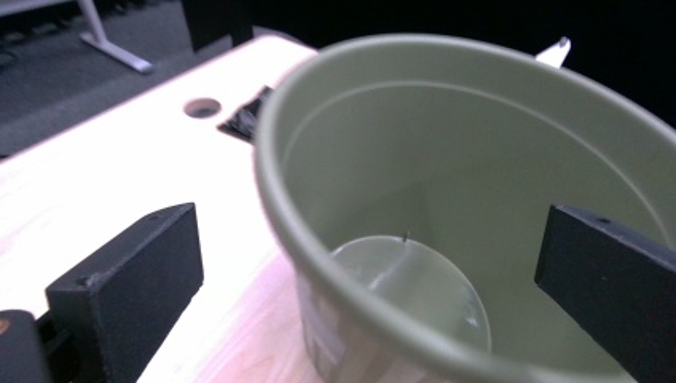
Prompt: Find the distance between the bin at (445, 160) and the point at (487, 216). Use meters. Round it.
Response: I get 0.05 meters.

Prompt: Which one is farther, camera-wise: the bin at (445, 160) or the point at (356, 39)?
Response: The point at (356, 39) is farther.

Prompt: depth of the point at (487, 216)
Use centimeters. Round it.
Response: Maybe 24 centimeters.

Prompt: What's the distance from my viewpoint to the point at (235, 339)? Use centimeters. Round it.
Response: About 28 centimeters.

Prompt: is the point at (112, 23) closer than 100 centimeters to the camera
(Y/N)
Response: N

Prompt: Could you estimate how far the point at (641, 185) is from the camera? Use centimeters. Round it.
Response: Roughly 18 centimeters from the viewpoint.

